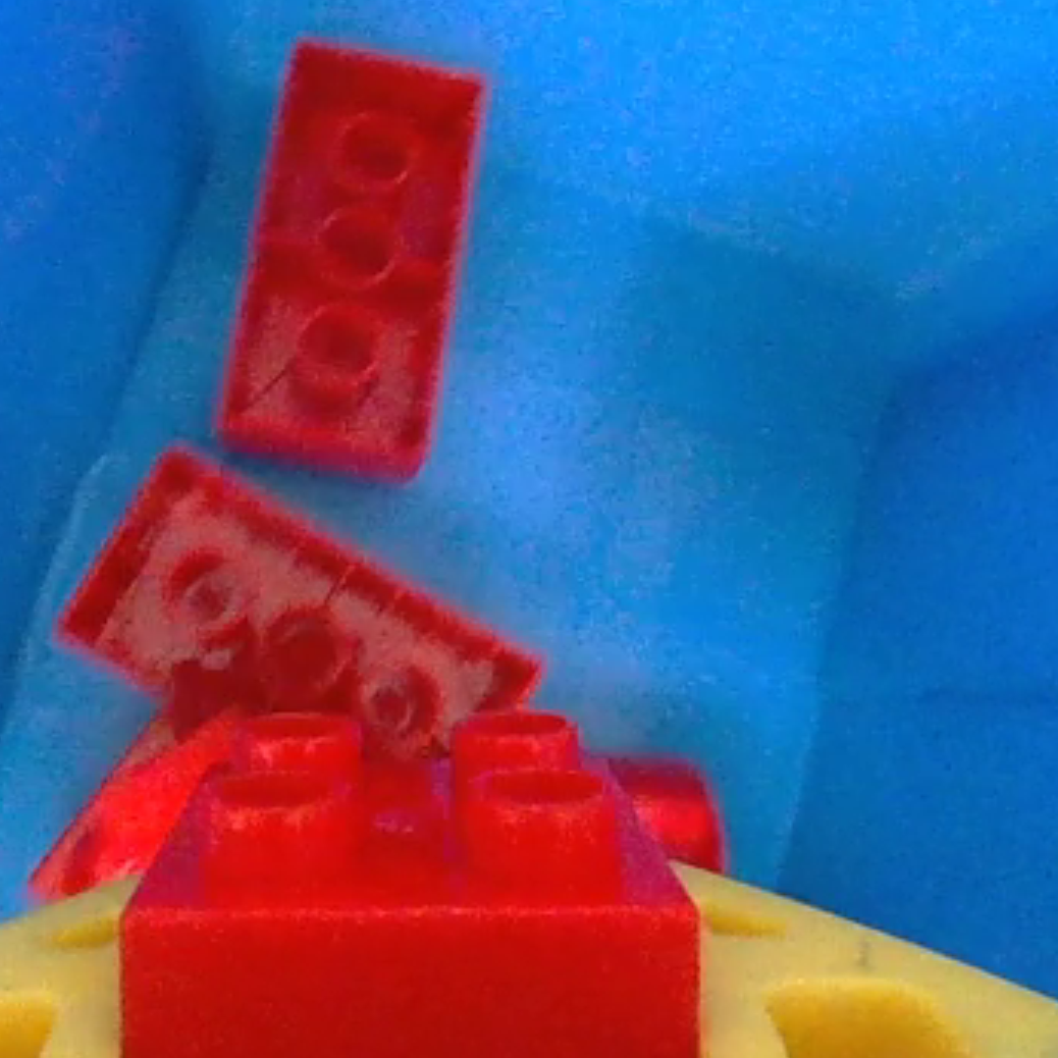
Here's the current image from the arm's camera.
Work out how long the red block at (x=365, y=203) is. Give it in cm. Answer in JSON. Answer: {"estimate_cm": 6.7}
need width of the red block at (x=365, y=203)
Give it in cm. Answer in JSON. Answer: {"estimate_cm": 3.2}
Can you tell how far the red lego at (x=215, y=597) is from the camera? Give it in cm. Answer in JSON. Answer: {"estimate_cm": 18.1}
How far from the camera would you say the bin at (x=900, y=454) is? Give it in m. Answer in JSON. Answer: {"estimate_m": 0.198}
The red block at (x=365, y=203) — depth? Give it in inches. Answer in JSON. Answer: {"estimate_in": 7.5}
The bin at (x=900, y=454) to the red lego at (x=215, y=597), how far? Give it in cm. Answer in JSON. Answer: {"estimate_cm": 11.5}
